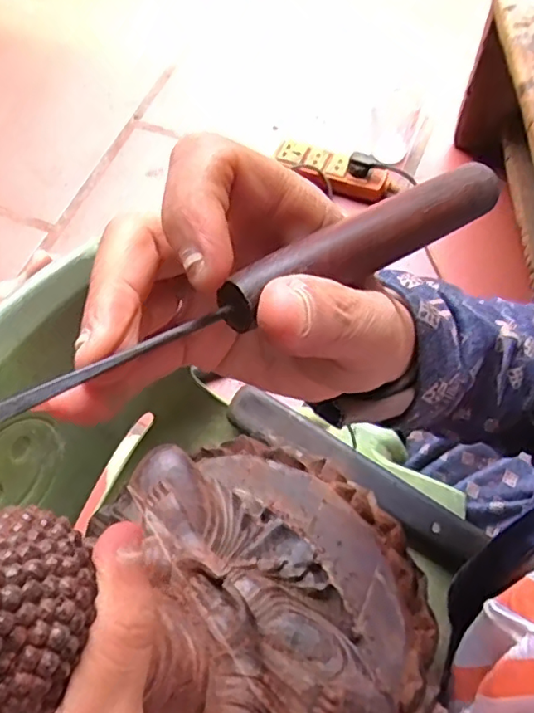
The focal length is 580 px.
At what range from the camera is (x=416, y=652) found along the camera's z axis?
345 millimetres

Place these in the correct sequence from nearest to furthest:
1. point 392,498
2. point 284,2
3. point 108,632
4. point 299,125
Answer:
1. point 108,632
2. point 392,498
3. point 284,2
4. point 299,125

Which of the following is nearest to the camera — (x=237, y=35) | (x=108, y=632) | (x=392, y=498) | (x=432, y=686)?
(x=108, y=632)

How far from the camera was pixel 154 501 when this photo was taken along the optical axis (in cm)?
35.0

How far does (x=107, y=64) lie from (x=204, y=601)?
3.131ft

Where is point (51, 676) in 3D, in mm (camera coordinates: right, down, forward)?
(-52, 77, 145)

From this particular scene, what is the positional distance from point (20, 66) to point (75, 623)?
1.126 metres

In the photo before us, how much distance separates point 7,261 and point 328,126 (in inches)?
23.17

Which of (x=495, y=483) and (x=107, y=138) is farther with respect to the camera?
(x=107, y=138)

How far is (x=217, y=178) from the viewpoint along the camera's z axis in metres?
0.141

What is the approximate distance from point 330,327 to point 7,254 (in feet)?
2.971

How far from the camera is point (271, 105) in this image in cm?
100.0

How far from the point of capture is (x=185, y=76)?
3.324 feet

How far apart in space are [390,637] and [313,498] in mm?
91

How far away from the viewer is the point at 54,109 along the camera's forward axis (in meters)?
0.975

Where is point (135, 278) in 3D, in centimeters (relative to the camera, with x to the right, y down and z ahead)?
(-3.3, -2.0, 14.4)

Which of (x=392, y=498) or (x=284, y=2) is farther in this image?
(x=284, y=2)

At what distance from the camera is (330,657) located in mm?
303

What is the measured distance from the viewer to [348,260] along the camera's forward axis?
6.48 inches

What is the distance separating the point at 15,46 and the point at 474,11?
811 mm

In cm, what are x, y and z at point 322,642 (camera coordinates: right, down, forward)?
(2.9, 14.6, 30.8)

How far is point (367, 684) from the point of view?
0.975ft

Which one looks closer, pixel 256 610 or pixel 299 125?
pixel 256 610
